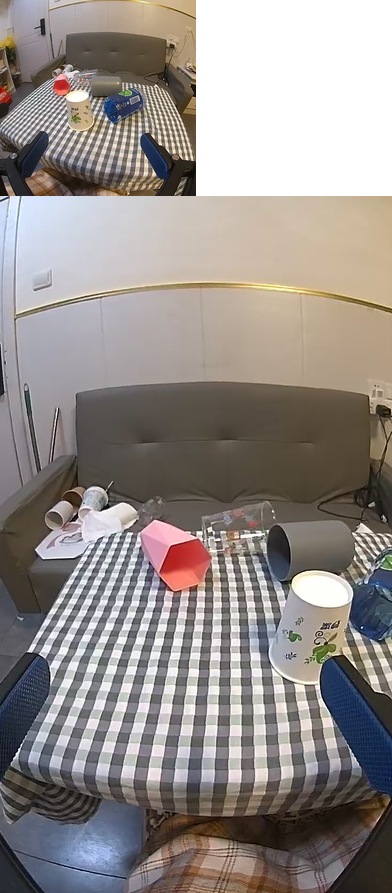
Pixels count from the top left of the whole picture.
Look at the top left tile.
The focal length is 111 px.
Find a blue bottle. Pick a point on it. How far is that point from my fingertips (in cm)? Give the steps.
Where the fingertips would meet: at (96, 131), depth ≈ 12.9 cm
Blue bottle: at (124, 104), depth ≈ 25.7 cm
Forward = object depth − fingertip depth = 25.7 − 12.9 = 12.8 cm
Right of the fingertips ≈ 6.8 cm
Down from the fingertips ≈ -2.9 cm
Distance = √(forward² + right² + down²) = √(12.8² + 6.8² + (-2.9)²) = 14.8 cm
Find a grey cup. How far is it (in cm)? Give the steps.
Pixel: (107, 85)
Edges: (91, 85), (122, 86)
Size in pixels = √((122 − 91)² + (86 − 85)²) = 31 px
Actual size ≈ 10.2 cm
Depth = focal length × actual size ÷ size in pixels = 111 × 10.2 ÷ 31 = 36.5 cm
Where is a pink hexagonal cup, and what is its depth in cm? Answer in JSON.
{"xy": [61, 86], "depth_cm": 39.5}
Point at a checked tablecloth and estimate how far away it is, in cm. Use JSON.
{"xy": [113, 147], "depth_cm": 22.3}
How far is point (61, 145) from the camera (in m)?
0.23
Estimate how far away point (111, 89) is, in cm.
35.9
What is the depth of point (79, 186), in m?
0.31
